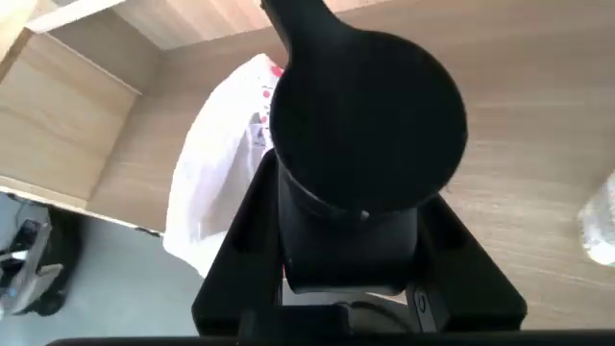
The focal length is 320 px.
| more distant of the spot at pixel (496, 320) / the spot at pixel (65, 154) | the spot at pixel (65, 154) |
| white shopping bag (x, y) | (221, 183) |
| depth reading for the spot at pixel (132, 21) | 792 mm |
